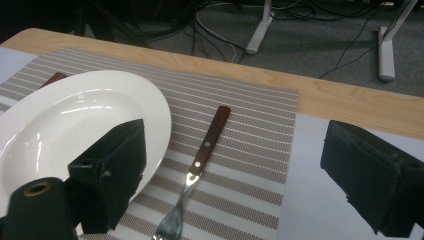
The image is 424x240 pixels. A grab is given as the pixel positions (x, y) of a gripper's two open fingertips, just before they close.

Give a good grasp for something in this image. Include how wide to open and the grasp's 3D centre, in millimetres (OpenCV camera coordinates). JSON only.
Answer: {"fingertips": [[198, 133], [226, 142]], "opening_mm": 36, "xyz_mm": [1, 22, 262]}

